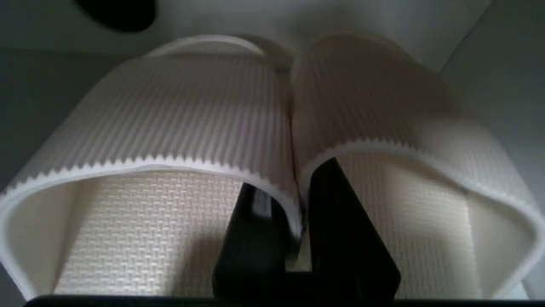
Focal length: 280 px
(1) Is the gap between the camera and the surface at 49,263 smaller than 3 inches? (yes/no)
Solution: No
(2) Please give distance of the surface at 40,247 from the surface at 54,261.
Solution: A string stretched from the surface at 40,247 to the surface at 54,261 would measure 0.3 inches.
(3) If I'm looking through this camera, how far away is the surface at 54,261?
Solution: From where the picture was taken, the surface at 54,261 is about 4.1 inches away.
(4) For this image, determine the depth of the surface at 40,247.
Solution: The surface at 40,247 sits 4.0 inches from the camera.
